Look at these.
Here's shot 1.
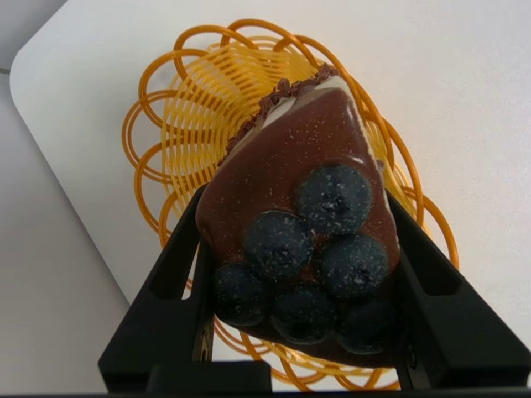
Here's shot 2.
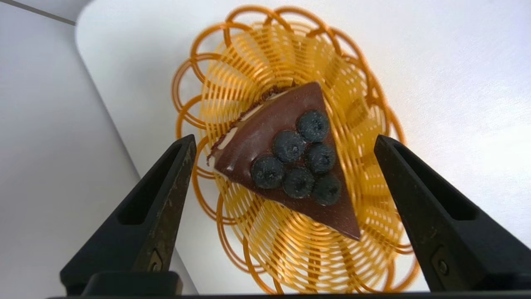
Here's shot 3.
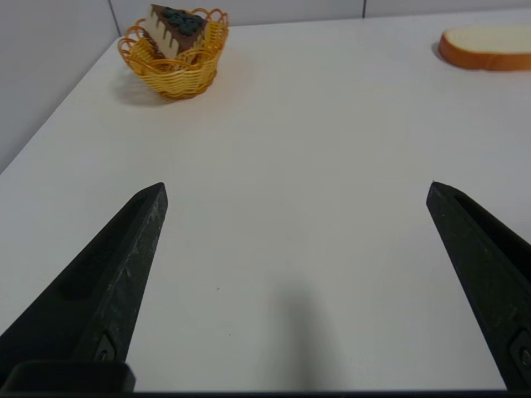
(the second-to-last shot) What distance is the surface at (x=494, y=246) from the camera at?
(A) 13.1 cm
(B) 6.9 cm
B

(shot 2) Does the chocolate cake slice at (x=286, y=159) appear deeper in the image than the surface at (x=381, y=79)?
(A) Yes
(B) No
B

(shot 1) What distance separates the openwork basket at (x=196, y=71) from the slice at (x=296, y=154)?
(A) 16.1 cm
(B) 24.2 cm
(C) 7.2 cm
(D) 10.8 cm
D

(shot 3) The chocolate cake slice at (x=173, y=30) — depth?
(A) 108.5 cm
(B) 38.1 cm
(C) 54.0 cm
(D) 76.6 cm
B

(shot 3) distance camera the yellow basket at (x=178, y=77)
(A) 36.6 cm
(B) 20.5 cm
A

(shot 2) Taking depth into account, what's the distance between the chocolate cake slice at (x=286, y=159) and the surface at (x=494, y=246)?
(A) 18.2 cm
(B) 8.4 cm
B

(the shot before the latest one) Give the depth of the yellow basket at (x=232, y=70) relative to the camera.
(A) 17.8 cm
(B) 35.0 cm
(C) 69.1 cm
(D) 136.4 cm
A

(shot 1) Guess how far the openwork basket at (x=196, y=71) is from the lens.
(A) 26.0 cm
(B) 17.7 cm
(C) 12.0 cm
B

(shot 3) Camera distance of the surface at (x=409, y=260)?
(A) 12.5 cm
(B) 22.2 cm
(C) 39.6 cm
B

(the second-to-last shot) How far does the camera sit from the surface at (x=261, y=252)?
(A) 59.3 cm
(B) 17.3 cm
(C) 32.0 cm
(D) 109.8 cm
B

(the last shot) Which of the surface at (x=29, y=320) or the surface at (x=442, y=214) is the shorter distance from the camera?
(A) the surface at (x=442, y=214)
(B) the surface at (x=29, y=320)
B

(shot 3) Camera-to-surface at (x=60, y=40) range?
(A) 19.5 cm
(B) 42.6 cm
B

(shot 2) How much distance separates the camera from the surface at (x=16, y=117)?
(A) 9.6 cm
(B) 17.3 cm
B

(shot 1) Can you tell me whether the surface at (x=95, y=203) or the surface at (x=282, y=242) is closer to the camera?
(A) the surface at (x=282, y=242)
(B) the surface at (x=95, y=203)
A

